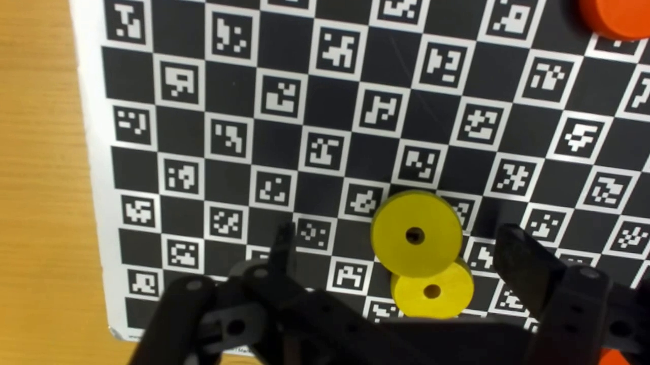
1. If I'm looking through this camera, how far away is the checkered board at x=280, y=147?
approximately 155 millimetres
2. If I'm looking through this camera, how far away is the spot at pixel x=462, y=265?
approximately 163 millimetres
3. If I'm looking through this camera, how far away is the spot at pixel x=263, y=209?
approximately 167 millimetres
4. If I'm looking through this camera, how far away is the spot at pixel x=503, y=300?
approximately 180 millimetres
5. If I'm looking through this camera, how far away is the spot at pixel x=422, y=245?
approximately 153 millimetres
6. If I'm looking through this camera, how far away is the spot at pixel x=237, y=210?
approximately 167 millimetres
